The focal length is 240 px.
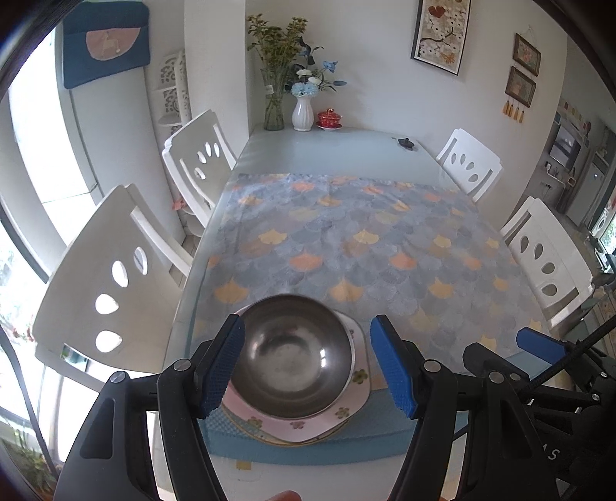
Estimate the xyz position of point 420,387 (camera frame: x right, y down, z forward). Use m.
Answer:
(0.041, 0.046, 0.068)

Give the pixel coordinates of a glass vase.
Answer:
(274, 104)

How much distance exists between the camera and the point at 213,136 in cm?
70.3

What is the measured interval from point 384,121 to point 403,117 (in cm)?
10.3

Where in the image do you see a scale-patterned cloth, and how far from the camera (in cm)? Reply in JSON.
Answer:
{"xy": [358, 239], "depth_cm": 48.0}

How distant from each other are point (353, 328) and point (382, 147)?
82.4 centimetres

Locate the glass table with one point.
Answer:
(327, 154)

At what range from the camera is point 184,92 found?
0.67 metres

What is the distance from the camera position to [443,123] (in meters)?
0.94

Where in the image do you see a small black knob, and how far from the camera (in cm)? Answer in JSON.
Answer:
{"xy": [405, 143], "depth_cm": 90.5}

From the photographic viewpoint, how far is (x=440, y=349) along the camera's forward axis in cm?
32.3

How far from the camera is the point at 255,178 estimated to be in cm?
63.0

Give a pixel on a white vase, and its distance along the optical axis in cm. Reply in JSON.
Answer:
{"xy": [302, 114], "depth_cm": 86.3}

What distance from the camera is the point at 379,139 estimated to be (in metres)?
0.93

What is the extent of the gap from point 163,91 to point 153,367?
3.800ft

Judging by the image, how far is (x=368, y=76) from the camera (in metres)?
0.80

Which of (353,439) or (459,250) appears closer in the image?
(353,439)

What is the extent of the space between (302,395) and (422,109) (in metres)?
1.25

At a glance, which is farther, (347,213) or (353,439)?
(347,213)

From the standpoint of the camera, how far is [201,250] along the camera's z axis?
17.62 inches

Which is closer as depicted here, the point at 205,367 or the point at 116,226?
the point at 205,367

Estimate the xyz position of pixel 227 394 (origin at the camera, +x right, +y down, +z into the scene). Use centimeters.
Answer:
(-9.1, 15.9, 23.0)

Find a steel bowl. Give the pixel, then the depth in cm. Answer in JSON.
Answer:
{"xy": [293, 355], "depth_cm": 23.0}
